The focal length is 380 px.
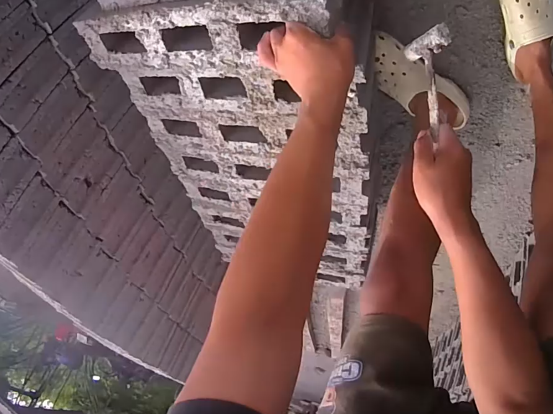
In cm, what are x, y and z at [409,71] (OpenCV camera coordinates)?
(24.8, -23.3, 62.8)

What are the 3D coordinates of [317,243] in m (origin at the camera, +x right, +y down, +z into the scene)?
(0.035, 0.032, 0.325)

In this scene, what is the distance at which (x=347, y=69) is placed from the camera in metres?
0.38

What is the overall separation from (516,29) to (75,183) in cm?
94.3

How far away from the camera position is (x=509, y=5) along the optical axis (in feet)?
1.44

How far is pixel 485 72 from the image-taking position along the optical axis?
622 millimetres

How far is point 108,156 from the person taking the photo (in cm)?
89.0

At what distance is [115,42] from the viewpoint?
0.49 metres

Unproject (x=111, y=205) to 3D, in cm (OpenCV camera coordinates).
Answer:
(-42.9, 0.4, 93.5)

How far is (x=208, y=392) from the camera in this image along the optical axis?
0.23 m

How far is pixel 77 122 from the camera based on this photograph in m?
0.76

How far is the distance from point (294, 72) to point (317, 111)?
2.72 inches

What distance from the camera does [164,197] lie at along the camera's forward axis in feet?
3.83

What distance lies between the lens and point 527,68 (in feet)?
1.61
